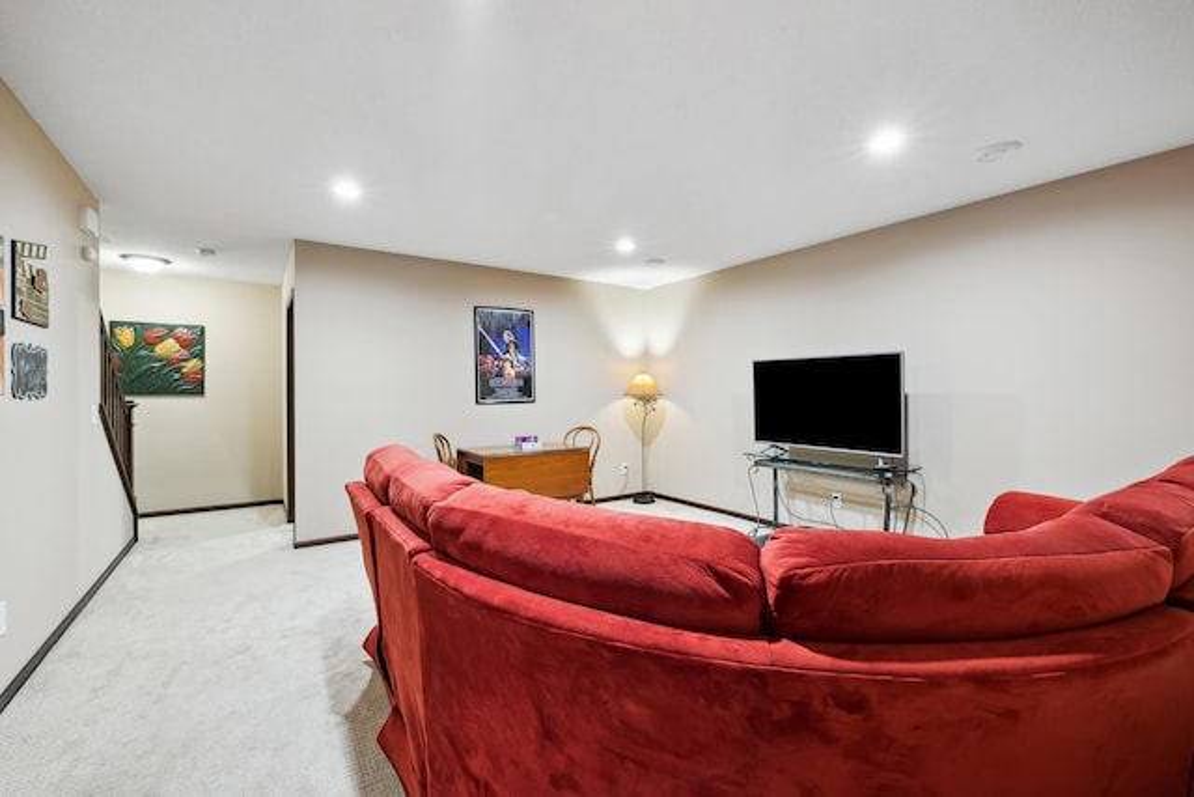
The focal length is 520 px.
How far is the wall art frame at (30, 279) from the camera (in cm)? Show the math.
Edges: (30, 241), (31, 325)
Actual size ≈ 36.6 cm
Size in pixels = √((31 − 30)² + (325 − 241)²) = 84 px
Distance from the camera = focal length × actual size ÷ size in pixels = 520 × 36.6 ÷ 84 = 226.6 cm
